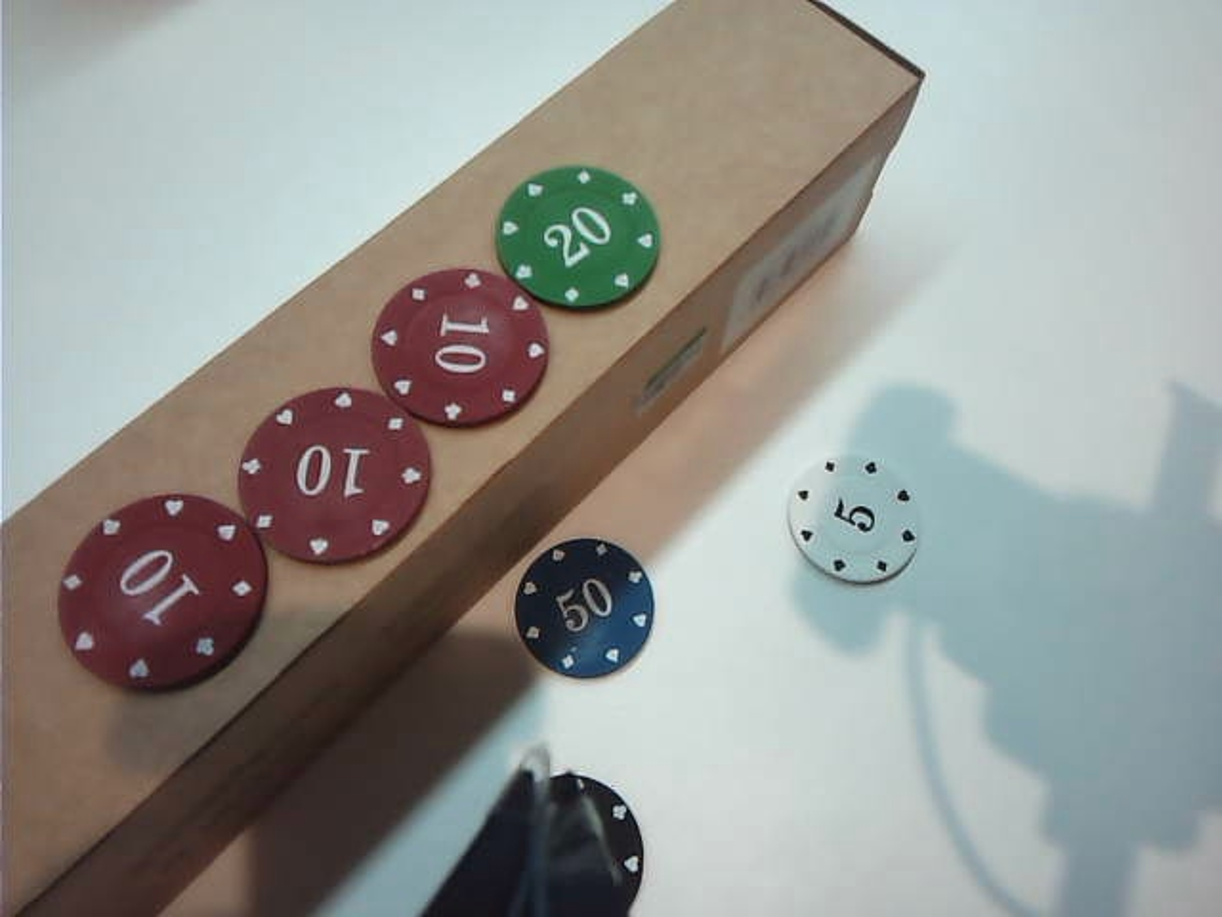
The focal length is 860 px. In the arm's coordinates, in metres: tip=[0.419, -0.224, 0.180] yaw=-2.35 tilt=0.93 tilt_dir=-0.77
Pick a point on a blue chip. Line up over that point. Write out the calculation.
Blue chip: at (583, 610)
Going straight down, the gripper lands at: (595, 835)
Offset right in the picture: about -0.005 m
Offset up in the picture: about 0.057 m
Picture right, in the arm's axes = (cos(yaw), sin(yaw)) = (cos(-2.35), sin(-2.35)) = (-0.703, -0.711)
Picture up, in the arm's axes = (-sin(yaw), cos(yaw)) = (0.711, -0.703)
Move = offset right * picture right + offset up * picture up = -0.005 * (-0.703, -0.711) + 0.057 * (0.711, -0.703) = (0.044, -0.037) m
New position = tip + move = (0.419, -0.224) + (0.044, -0.037) = (0.463, -0.261) m
Length of the move = sqrt(0.044^2 + (-0.037)^2) = 0.057 m
Lined up before moving (within 0.02 m)? 0.057 >= 0.02, so no
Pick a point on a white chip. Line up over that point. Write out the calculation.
White chip: at (854, 520)
Going straight down, the gripper lands at: (595, 835)
Offset right in the picture: about 0.073 m
Offset up in the picture: about 0.087 m
Picture right, in the arm's axes = (cos(yaw), sin(yaw)) = (cos(-2.35), sin(-2.35)) = (-0.703, -0.711)
Picture up, in the arm's axes = (-sin(yaw), cos(yaw)) = (0.711, -0.703)
Move = offset right * picture right + offset up * picture up = 0.073 * (-0.703, -0.711) + 0.087 * (0.711, -0.703) = (0.011, -0.113) m
New position = tip + move = (0.419, -0.224) + (0.011, -0.113) = (0.430, -0.337) m
Length of the move = sqrt(0.011^2 + (-0.113)^2) = 0.114 m
Lined up before moving (within 0.02 m)? 0.114 >= 0.02, so no
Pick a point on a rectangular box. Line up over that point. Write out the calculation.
Rectangular box: at (757, 115)
Going straight down, the gripper lands at: (595, 835)
Offset right in the picture: about 0.039 m
Offset up in the picture: about 0.167 m
Picture right, in the arm's axes = (cos(yaw), sin(yaw)) = (cos(-2.35), sin(-2.35)) = (-0.703, -0.711)
Picture up, in the arm's axes = (-sin(yaw), cos(yaw)) = (0.711, -0.703)
Move = offset right * picture right + offset up * picture up = 0.039 * (-0.703, -0.711) + 0.167 * (0.711, -0.703) = (0.091, -0.145) m
New position = tip + move = (0.419, -0.224) + (0.091, -0.145) = (0.510, -0.369) m
Length of the move = sqrt(0.091^2 + (-0.145)^2) = 0.171 m
Lined up before moving (within 0.02 m)? 0.171 >= 0.02, so no
